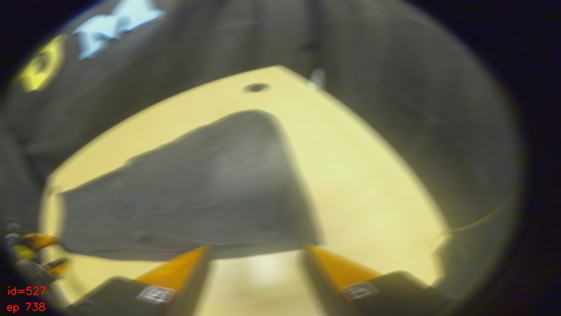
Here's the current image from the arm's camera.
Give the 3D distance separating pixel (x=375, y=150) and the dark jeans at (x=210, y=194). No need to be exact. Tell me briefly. 0.29 m or so.
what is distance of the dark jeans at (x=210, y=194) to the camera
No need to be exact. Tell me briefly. Roughly 0.21 m.
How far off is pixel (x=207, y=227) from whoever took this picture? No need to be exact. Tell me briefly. Around 0.18 m.
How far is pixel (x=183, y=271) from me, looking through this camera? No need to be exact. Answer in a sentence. That's 0.08 m.
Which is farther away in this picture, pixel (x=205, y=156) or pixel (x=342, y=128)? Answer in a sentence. Pixel (x=342, y=128) is further away.
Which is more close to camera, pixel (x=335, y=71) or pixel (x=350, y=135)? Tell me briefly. Pixel (x=350, y=135), I think.
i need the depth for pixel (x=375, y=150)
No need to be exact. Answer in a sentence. The camera is 0.30 m from pixel (x=375, y=150).
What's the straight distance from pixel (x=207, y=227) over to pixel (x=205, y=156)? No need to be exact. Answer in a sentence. It's about 0.12 m.
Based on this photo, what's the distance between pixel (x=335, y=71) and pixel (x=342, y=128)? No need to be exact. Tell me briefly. Estimated: 0.39 m.
